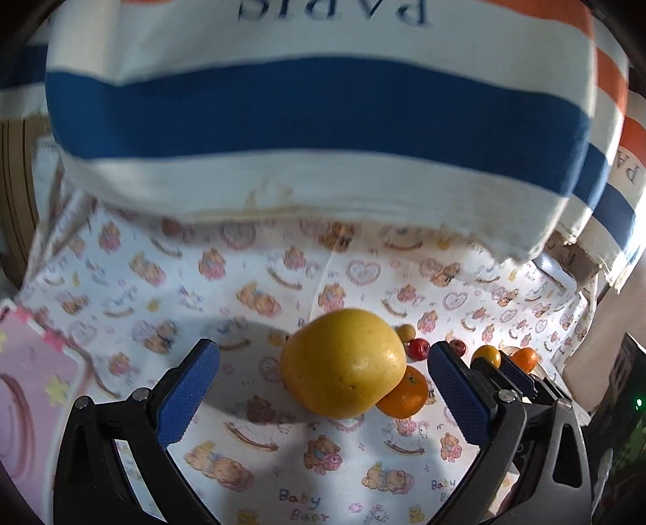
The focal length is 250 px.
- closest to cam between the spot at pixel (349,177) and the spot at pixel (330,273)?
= spot at pixel (349,177)
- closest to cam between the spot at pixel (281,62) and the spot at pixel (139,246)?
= spot at pixel (281,62)
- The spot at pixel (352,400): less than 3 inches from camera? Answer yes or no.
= no
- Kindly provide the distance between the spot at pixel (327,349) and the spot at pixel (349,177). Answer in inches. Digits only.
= 4.1
